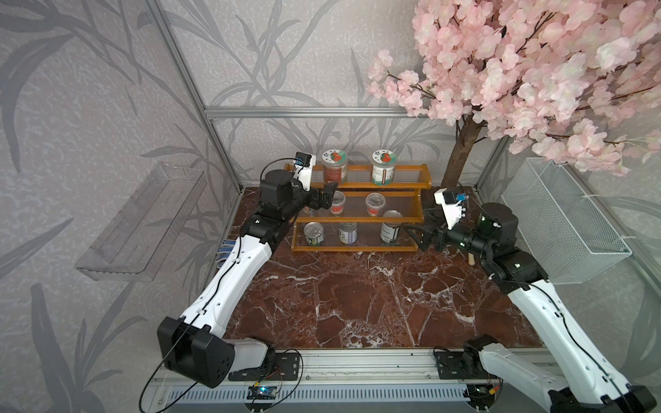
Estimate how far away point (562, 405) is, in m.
0.415
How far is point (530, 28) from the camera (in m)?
0.502
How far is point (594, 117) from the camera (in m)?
0.593
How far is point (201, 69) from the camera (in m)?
0.857
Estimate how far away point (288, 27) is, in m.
0.776
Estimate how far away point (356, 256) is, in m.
0.991
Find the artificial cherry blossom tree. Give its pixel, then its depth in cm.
(579, 82), 59.8 cm
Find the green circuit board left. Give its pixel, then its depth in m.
(256, 392), 0.711 m
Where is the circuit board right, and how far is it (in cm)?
(484, 393), 73.8 cm
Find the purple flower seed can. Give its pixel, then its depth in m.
(348, 231), 0.957 m
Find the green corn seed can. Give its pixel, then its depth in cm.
(313, 231), 97.4 cm
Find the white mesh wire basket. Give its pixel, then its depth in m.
(568, 232), 0.630 m
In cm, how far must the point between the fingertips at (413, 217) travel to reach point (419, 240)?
7.7
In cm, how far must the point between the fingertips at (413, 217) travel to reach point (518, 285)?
27.7
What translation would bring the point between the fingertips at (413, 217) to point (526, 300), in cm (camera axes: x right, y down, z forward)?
14.5, 14.0, -21.8
